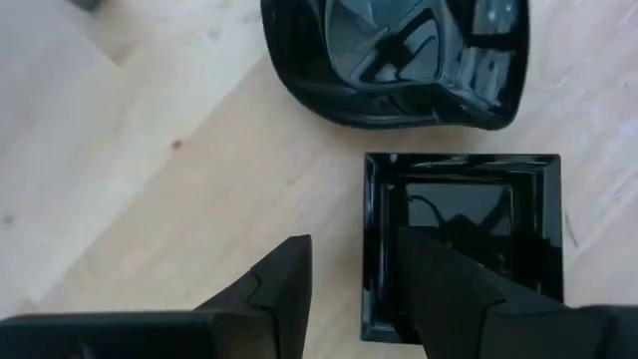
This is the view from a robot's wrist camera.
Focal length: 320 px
Q1. In the end effector's frame, what displacement reaches the rounder plate located at x=400, y=55?
(A) right 1 inch, down 2 inches, forward 1 inch
(B) right 1 inch, up 2 inches, forward 1 inch
A1. (B)

Q2. Can you confirm the square plate located at x=464, y=215 lies to the right of the end effector?
(A) No
(B) Yes
A2. (B)

